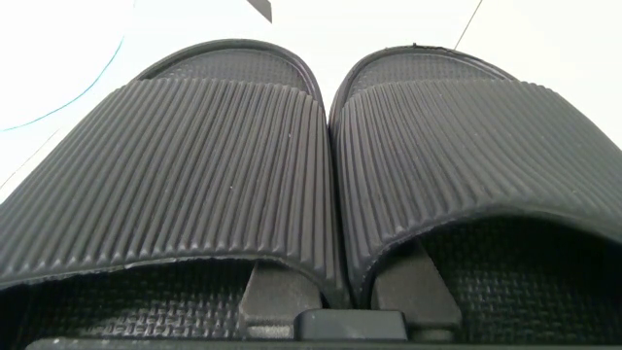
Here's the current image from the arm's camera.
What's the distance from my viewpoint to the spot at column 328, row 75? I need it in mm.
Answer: 287mm
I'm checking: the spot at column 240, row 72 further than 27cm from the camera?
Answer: no
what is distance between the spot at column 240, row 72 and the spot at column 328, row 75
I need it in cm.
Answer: 14.4cm
